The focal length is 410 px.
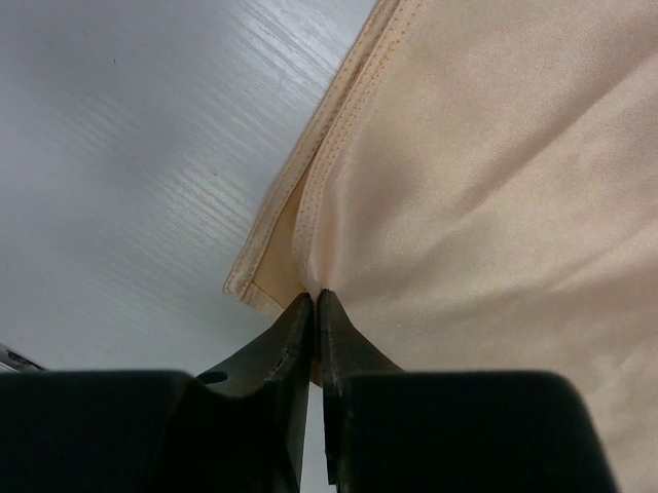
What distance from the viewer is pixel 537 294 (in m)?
0.171

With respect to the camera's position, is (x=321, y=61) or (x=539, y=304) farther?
(x=539, y=304)

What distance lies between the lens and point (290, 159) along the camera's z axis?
0.151 meters

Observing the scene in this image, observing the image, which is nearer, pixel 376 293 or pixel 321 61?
pixel 321 61

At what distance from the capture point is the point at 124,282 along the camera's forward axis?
163 millimetres

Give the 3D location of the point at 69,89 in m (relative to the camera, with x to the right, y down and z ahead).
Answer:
(-0.093, -0.057, 0.142)

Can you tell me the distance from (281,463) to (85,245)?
134 mm

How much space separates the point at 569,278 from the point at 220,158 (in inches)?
5.88

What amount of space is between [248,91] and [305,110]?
0.021m

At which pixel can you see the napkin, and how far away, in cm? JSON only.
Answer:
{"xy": [482, 153], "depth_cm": 15.2}

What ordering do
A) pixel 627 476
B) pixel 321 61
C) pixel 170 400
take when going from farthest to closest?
pixel 627 476 → pixel 321 61 → pixel 170 400

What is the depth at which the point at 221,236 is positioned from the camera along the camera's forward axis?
6.28 inches

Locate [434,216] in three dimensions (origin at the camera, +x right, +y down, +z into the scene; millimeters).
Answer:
(40, -13, 159)

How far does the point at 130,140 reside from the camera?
14.8cm

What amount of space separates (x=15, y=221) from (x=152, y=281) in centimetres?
5.5

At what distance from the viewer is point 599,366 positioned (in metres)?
0.183

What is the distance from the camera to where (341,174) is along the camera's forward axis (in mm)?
153

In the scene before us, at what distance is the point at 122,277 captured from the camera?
162mm
